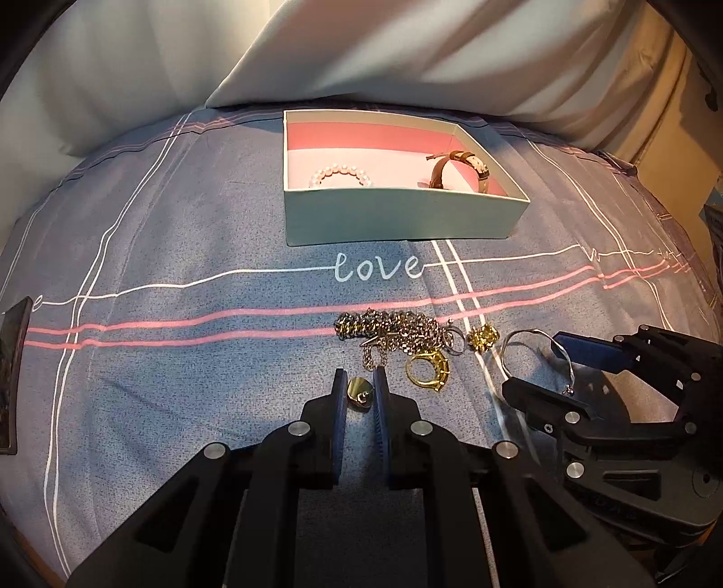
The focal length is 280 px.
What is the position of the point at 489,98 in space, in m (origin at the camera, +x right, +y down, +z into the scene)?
(0.215, -0.343, 0.330)

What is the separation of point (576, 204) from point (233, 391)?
0.45 meters

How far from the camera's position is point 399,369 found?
15.0cm

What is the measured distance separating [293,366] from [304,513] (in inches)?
2.98

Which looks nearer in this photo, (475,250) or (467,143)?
(475,250)

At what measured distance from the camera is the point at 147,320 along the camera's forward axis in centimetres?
14.3

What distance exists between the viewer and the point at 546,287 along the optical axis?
20.0 centimetres

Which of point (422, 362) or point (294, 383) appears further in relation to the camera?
point (422, 362)

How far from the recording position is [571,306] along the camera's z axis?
18.6 centimetres

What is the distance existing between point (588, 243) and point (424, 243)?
230mm

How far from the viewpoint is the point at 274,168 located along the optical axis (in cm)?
24.0

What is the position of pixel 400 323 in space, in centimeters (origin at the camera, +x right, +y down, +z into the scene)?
(2.4, 1.1, 16.6)

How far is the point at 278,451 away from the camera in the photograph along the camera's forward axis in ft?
0.21

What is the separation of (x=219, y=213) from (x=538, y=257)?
0.939 ft

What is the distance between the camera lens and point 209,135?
290 mm

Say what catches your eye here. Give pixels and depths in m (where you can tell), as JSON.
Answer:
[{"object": "bangle", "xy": [533, 331]}, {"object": "small gold pendant", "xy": [359, 392], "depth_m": 0.131}]

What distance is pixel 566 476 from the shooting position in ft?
0.21

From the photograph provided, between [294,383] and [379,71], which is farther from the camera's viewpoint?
[379,71]
